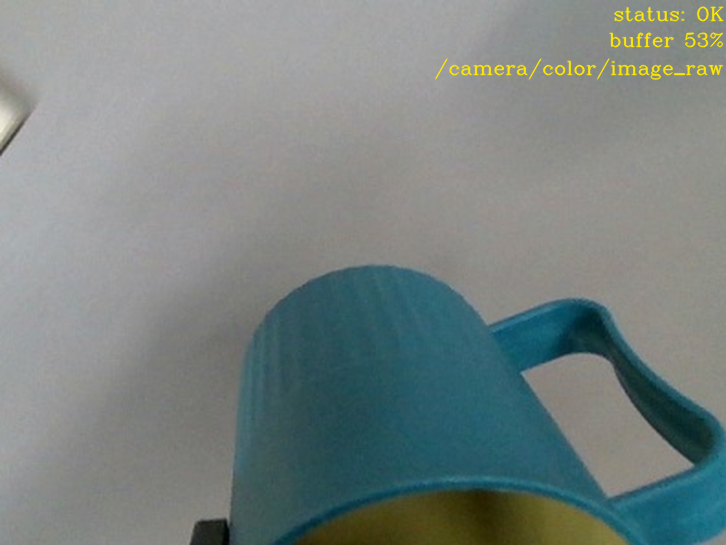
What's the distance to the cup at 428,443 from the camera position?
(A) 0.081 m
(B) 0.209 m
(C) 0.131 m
(C) 0.131 m
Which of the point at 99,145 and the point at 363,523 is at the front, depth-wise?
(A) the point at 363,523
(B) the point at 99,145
(A) the point at 363,523
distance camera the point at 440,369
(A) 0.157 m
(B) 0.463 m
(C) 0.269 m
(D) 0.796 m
(A) 0.157 m
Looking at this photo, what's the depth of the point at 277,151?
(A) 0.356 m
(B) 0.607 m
(A) 0.356 m
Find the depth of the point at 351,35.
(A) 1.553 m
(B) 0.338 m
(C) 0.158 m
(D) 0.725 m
(B) 0.338 m
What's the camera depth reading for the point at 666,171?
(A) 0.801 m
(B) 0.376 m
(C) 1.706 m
(B) 0.376 m
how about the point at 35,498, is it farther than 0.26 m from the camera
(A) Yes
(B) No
(A) Yes
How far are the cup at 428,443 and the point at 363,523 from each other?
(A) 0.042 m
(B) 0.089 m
(B) 0.089 m
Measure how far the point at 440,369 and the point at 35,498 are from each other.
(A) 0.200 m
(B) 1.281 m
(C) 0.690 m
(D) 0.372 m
(D) 0.372 m
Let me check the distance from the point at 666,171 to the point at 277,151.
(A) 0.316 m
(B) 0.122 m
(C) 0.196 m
(C) 0.196 m
